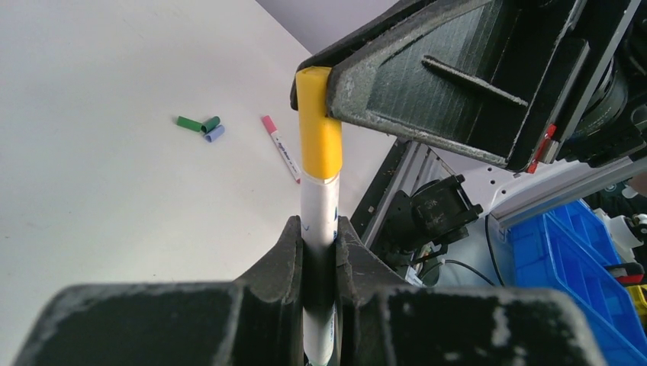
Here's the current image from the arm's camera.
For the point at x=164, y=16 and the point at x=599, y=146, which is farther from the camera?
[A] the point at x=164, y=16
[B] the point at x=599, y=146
A
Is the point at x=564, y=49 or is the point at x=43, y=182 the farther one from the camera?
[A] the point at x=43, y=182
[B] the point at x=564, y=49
A
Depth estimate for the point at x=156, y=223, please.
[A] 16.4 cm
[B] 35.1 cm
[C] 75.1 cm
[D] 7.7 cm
B
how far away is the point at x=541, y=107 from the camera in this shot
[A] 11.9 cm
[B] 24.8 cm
A
